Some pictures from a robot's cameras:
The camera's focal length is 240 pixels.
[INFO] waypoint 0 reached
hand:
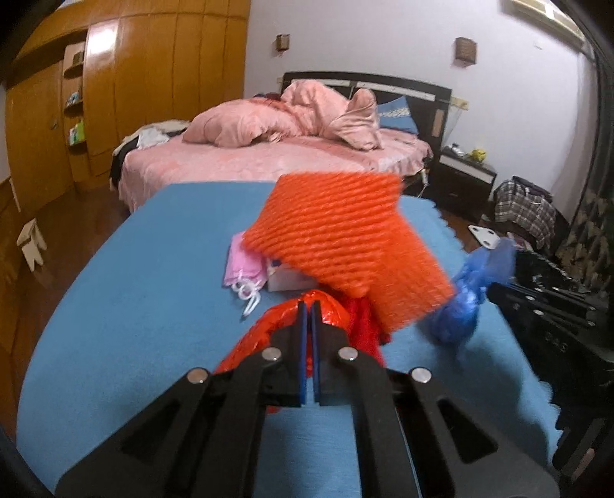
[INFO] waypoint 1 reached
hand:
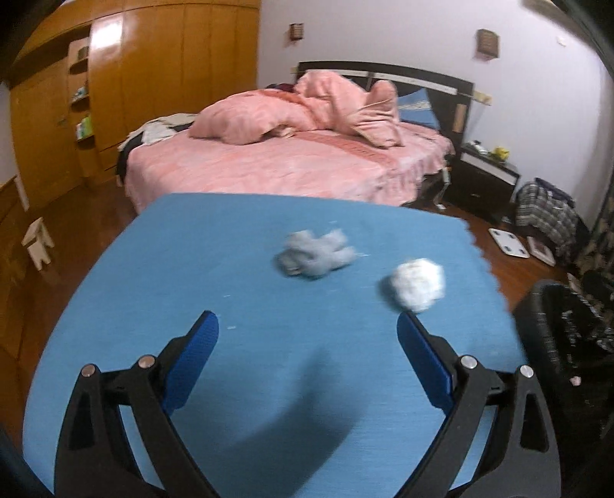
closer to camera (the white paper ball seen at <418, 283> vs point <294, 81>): The white paper ball seen at <418, 283>
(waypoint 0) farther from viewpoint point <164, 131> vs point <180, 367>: Point <164, 131>
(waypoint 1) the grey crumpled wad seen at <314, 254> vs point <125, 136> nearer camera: The grey crumpled wad seen at <314, 254>
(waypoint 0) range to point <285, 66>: 7.5 ft
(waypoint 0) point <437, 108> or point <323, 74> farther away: Point <323, 74>
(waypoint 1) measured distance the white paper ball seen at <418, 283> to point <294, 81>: 10.1 ft
